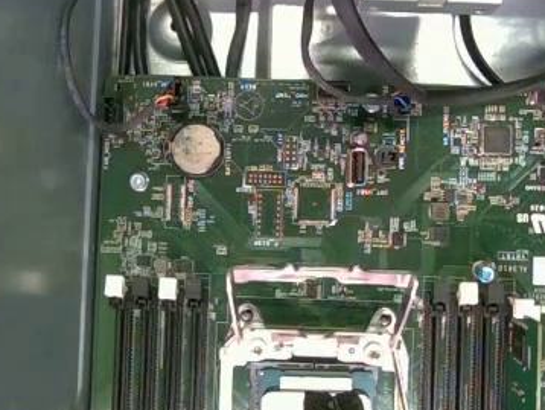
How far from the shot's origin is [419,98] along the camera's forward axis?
0.730ft

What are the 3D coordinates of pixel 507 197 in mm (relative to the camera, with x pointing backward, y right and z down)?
(-242, 96, -3)

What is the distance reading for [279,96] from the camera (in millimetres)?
246

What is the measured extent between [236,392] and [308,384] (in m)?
0.029

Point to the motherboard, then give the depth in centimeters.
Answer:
[268,130], 24.7 centimeters

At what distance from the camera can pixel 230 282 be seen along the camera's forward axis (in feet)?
0.816

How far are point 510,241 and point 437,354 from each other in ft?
0.178

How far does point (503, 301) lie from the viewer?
0.230m

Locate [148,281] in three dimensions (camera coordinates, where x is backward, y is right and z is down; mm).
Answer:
(-235, -47, 29)

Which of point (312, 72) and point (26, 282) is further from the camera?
point (312, 72)

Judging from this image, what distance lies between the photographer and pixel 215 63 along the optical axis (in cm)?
25.9

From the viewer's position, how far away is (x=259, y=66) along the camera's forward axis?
0.261m

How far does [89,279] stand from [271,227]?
76 mm

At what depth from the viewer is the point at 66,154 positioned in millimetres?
223

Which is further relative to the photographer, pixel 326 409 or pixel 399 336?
pixel 399 336

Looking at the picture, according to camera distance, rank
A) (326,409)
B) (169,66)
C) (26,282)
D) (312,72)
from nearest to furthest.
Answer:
1. (326,409)
2. (26,282)
3. (312,72)
4. (169,66)

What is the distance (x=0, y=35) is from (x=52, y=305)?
96mm

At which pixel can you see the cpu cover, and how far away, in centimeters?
(320,275), 24.7 centimeters

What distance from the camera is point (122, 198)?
0.251 meters
